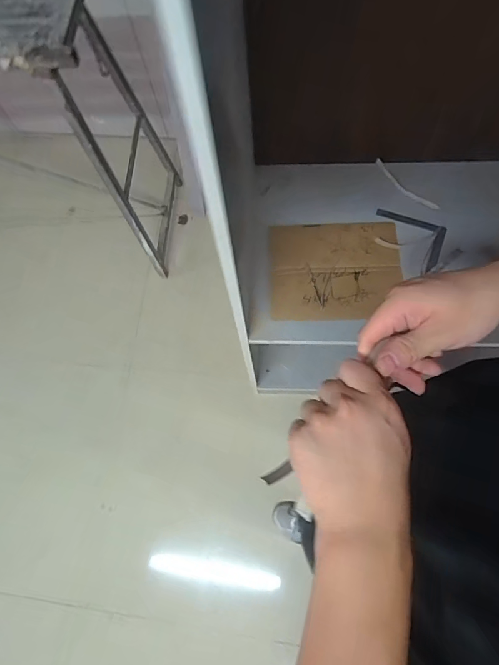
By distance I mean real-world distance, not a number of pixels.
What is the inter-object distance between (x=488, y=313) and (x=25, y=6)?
118.9 cm

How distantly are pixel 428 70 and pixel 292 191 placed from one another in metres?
0.406

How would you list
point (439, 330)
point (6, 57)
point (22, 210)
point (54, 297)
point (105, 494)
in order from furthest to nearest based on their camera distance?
point (22, 210), point (54, 297), point (105, 494), point (6, 57), point (439, 330)

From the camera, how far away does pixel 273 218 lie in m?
1.018

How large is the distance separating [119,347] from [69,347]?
211 millimetres

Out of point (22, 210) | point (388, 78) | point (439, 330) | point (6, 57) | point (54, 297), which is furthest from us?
point (22, 210)

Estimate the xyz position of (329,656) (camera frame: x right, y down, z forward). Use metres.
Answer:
(0.044, 0.179, 0.213)

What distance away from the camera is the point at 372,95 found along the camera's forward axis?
101.5 cm

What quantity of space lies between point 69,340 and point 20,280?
496 millimetres

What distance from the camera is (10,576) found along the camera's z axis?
1.253 metres

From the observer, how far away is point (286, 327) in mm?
856

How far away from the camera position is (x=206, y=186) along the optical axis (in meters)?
0.402

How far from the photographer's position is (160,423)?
1530mm

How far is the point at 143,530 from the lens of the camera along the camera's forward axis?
1.370 metres

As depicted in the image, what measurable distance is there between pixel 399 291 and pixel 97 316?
1532 mm

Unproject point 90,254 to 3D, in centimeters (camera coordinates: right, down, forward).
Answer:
(-72.0, -35.5, 174.4)

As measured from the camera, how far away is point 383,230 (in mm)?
948

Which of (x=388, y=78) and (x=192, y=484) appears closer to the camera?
(x=388, y=78)

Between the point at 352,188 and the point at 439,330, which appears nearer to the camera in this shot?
the point at 439,330

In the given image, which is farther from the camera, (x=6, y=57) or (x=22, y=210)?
(x=22, y=210)

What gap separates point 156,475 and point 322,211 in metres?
1.123

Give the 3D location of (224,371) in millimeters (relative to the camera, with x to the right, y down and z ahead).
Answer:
(-99, 156, 1540)

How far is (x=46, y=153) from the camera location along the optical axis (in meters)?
2.213
